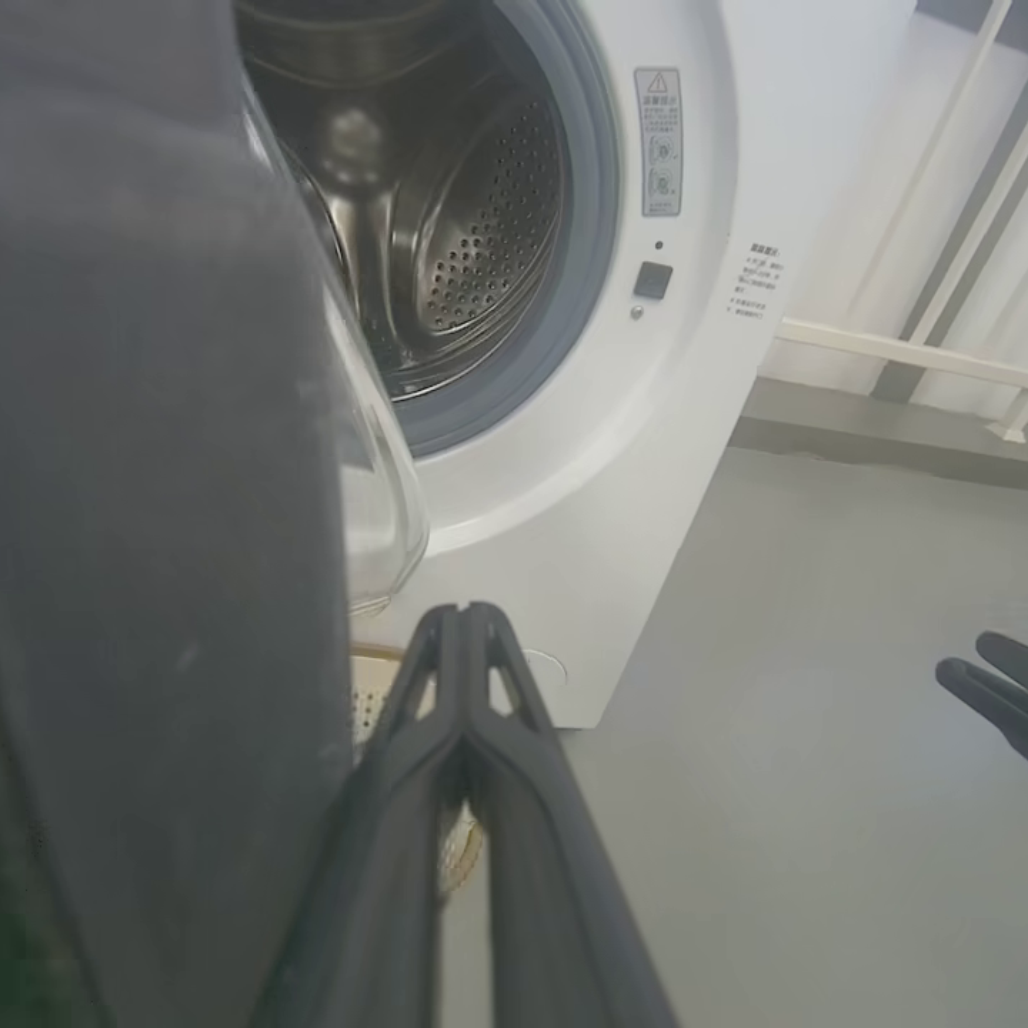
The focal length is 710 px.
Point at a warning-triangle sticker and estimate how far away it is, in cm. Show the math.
Position in the image: (660, 139)
Edges: (656, 68), (665, 217)
Size in pixels = sqrt((665 - 656)^2 + (217 - 68)^2) = 149 px
Actual size: about 8.2 cm
Distance = focal length * actual size / size in pixels = 710 * 8.2 / 149 = 39.1 cm
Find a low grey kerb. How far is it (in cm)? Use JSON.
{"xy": [995, 461], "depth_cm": 136.9}
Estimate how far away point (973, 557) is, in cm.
116.5
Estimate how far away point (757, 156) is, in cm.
41.0
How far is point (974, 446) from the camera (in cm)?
139.1
